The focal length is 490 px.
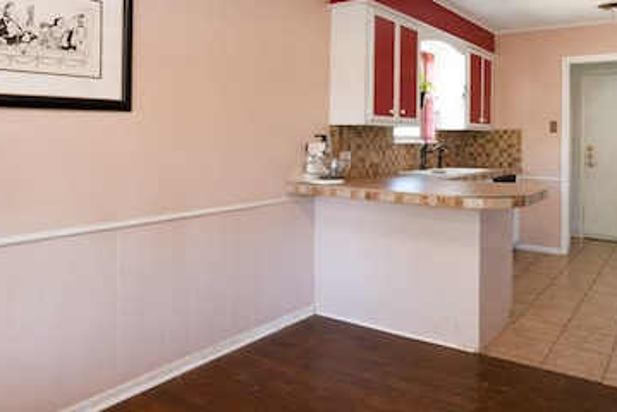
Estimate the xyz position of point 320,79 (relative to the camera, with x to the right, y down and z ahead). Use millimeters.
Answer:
(93, -878, 3354)

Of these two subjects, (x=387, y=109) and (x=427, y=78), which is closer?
(x=387, y=109)

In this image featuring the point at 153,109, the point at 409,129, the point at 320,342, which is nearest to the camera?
the point at 153,109

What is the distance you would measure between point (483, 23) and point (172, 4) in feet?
11.3

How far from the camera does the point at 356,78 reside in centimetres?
329

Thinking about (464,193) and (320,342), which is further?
(320,342)

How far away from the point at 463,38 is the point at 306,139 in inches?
85.3

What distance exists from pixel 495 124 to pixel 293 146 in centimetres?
305

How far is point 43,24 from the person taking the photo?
6.78 feet

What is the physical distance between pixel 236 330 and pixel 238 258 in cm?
41

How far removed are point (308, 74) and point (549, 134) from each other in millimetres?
3025

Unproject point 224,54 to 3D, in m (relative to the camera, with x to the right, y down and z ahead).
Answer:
(-0.45, -0.84, 2.73)

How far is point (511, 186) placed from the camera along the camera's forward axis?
110 inches

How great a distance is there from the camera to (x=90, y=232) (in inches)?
90.5

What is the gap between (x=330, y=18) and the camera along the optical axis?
3368mm

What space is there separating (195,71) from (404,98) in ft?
5.61

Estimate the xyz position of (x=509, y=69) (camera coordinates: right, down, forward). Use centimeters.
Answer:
(223, -151, 508)

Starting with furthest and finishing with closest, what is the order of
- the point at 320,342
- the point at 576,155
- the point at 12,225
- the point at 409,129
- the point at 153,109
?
the point at 576,155
the point at 409,129
the point at 320,342
the point at 153,109
the point at 12,225

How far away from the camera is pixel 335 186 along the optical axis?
3019 mm

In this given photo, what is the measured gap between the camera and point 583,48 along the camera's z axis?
179 inches

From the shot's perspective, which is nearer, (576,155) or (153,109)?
(153,109)

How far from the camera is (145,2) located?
7.76 ft

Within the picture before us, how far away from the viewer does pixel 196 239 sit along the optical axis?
272 cm
